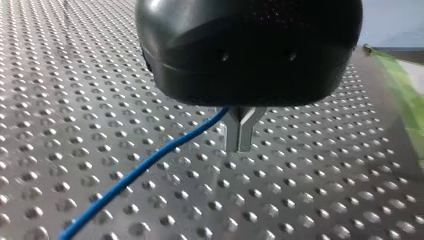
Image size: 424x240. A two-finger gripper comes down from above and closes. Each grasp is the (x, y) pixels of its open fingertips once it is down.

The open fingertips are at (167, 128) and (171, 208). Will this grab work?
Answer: No

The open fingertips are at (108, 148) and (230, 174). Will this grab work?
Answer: Yes

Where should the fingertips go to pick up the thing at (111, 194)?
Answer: [[69, 181], [220, 144]]

